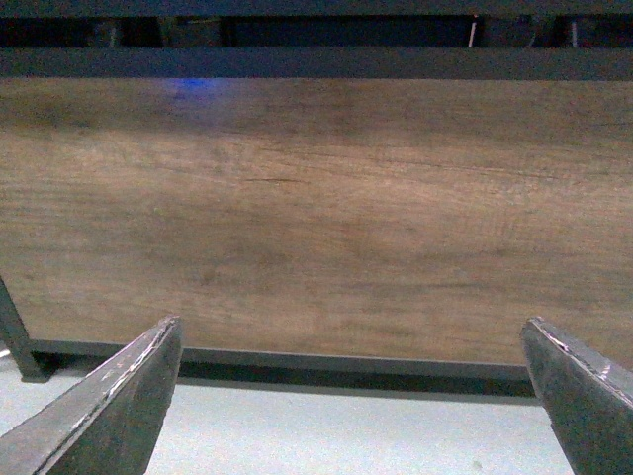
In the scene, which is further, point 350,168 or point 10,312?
point 10,312

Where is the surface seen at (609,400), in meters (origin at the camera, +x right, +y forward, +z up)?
(0.055, 0.073, -0.030)

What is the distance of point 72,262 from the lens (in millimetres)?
546

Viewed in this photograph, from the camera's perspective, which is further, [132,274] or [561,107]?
[132,274]

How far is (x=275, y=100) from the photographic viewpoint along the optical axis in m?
0.42

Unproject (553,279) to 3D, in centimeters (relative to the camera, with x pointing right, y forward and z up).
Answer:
(30.4, 50.2, -4.8)

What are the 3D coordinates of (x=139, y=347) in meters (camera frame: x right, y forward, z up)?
(-0.038, 0.084, -0.023)

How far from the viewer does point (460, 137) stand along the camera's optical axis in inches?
16.65

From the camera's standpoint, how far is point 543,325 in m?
0.10

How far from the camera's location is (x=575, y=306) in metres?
0.52

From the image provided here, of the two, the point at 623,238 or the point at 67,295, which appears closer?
the point at 623,238

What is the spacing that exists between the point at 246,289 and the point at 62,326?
12.35 inches

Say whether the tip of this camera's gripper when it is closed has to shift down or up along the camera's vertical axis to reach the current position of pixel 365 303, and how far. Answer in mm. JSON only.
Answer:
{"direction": "down", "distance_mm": 62}

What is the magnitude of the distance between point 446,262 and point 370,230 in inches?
4.29

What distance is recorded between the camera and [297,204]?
1.568 feet

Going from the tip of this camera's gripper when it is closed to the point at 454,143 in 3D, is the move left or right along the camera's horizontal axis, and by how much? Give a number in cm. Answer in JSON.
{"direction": "right", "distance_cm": 14.2}

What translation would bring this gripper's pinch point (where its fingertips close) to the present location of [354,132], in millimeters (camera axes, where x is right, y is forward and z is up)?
(34, 329, 143)

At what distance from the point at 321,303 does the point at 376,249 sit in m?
0.12

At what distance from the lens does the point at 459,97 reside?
0.40 m

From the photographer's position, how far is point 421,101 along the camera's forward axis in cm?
40.7

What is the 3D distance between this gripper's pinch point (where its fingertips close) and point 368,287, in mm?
440

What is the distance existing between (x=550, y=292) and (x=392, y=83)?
0.34 meters

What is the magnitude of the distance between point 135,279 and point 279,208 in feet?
0.79

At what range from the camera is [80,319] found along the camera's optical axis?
0.60 meters

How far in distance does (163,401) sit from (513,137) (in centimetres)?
43.7
